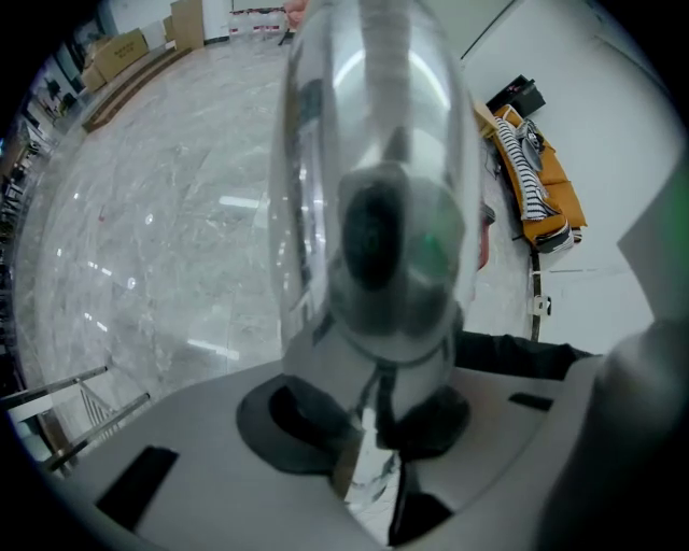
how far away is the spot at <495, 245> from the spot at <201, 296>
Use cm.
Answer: approx. 190.0 cm
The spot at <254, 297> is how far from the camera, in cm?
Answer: approx. 62.5 cm
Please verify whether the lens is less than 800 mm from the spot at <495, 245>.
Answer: no
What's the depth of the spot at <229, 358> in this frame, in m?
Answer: approx. 0.568 m
